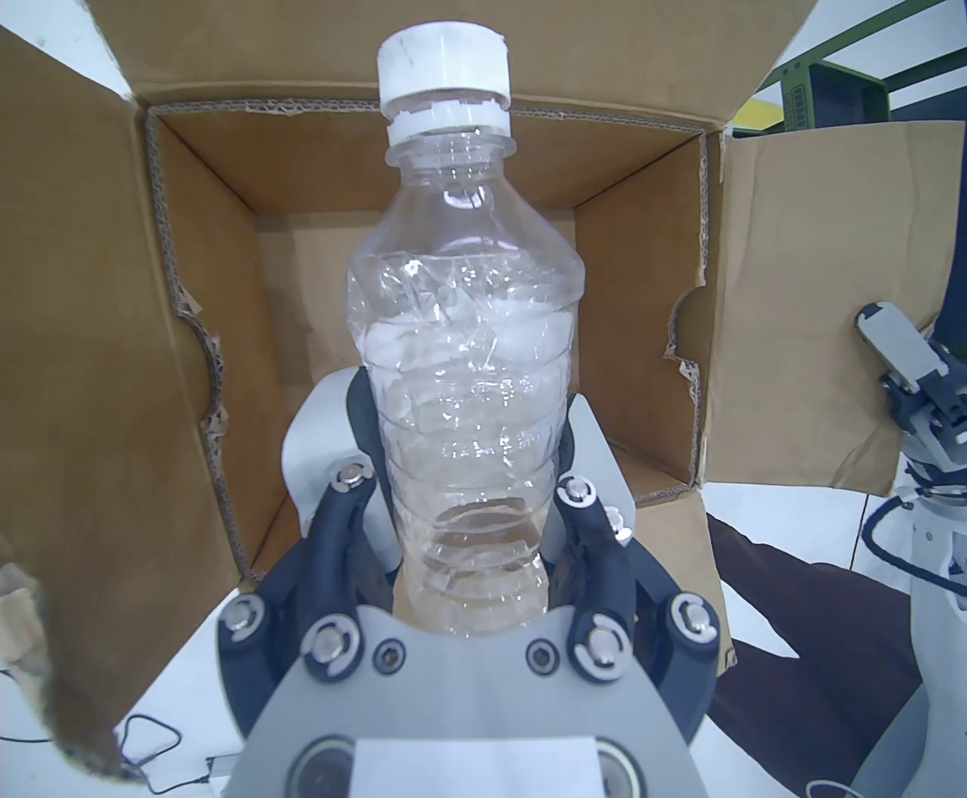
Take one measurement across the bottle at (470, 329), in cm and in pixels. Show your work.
Actual span ≈ 6.7 cm
Opposite edges: (347, 315), (571, 341)
Span in the image = sqrt((571 - 347)^2 + (341 - 315)^2) = 226 px
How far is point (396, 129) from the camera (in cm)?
9.4
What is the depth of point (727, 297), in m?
0.233
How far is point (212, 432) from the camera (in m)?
0.183
